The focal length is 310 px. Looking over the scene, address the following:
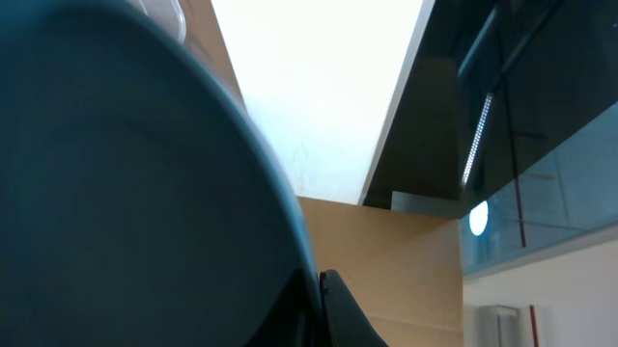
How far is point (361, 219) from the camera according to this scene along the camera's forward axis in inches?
50.19

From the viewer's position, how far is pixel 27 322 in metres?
0.15

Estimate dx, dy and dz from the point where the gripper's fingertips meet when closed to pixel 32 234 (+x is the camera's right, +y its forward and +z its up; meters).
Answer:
(-0.137, 0.058, 0.004)

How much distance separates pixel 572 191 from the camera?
5.766 ft

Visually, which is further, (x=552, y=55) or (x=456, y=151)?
(x=552, y=55)

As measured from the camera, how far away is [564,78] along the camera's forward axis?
161.4 centimetres

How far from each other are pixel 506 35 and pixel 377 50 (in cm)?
168.5

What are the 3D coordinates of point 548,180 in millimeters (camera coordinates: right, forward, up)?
(1463, 1907, -39)

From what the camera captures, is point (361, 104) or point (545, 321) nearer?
point (361, 104)

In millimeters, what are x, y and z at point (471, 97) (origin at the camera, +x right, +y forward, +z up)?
(1040, 2016, 496)

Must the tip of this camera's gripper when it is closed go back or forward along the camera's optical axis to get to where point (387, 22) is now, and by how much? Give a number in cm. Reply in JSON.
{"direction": "forward", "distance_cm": 42.3}

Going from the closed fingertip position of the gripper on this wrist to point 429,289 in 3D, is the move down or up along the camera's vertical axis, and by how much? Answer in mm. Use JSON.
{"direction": "down", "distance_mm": 399}

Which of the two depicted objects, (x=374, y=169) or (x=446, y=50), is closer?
(x=374, y=169)

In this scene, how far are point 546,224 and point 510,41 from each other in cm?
115.6

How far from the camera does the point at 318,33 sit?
55.9 centimetres

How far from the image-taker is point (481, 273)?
2602 millimetres

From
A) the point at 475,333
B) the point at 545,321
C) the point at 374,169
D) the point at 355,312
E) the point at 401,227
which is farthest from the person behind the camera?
the point at 475,333

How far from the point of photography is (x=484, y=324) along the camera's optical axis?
2704mm

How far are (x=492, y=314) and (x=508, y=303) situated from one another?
220 millimetres

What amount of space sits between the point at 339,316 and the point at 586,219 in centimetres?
224.9

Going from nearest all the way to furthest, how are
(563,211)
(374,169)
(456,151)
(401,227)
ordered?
(374,169) → (401,227) → (456,151) → (563,211)

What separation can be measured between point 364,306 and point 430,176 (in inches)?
26.48

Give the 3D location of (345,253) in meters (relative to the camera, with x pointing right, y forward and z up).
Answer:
(0.134, 1.222, -0.310)

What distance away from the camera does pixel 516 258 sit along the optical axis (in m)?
2.23

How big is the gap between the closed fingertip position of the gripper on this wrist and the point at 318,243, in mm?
1166

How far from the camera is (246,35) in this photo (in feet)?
1.93

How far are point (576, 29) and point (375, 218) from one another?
1.39 metres
